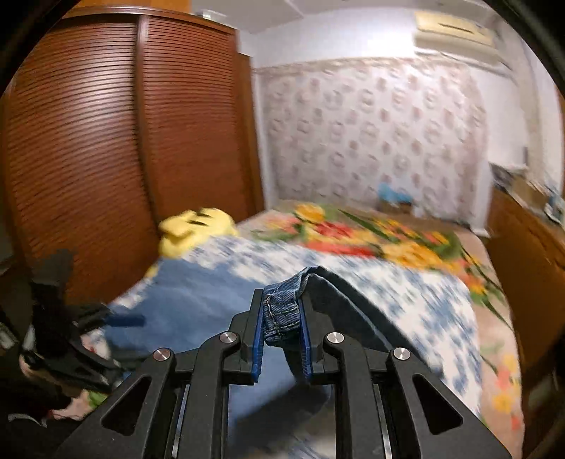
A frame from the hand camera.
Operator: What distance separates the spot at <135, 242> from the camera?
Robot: 86.4 cm.
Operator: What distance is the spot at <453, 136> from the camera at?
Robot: 129.6 cm.
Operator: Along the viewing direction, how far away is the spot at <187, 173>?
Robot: 103.2 cm.
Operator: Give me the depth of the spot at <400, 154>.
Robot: 166.2 cm.
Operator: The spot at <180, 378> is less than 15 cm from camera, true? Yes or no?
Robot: Yes.
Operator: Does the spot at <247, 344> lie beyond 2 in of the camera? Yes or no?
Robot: Yes.
